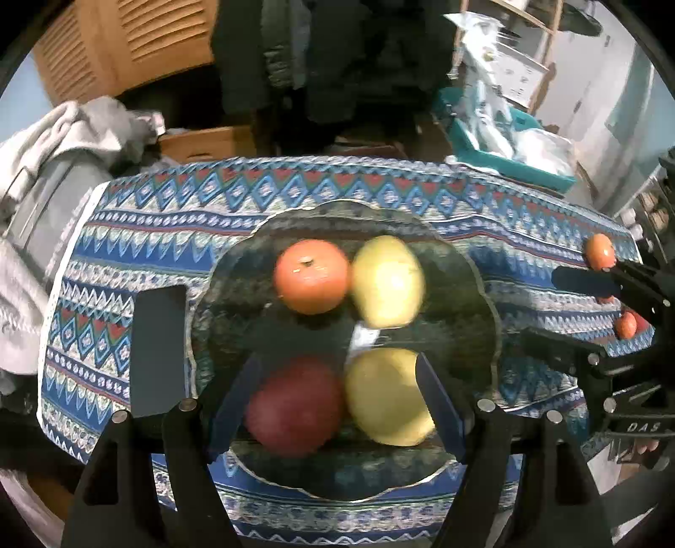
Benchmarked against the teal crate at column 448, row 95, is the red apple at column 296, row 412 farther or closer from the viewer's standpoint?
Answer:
Closer
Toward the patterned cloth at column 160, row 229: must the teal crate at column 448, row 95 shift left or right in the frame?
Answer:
Left
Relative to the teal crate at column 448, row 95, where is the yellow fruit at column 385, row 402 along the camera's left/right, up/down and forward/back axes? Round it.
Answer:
Left: 22 centimeters; down: 50 centimeters; back: 28 centimeters
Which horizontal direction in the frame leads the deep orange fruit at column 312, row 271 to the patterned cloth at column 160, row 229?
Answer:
Left
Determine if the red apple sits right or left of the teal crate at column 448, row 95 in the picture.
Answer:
Left
